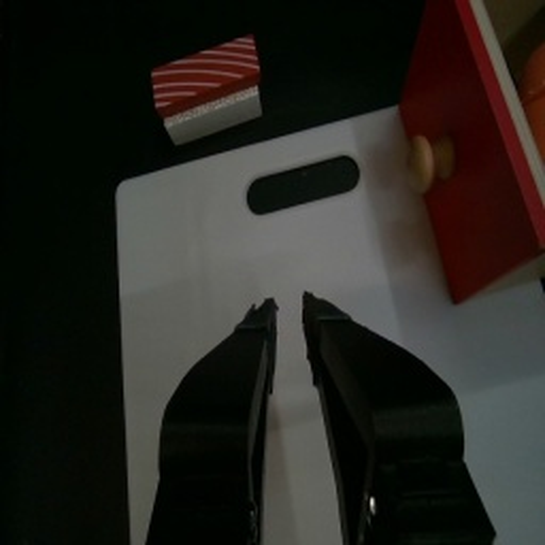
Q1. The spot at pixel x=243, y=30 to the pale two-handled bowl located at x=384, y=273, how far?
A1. I don't see a pale two-handled bowl.

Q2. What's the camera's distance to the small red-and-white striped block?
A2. ~0.232 m

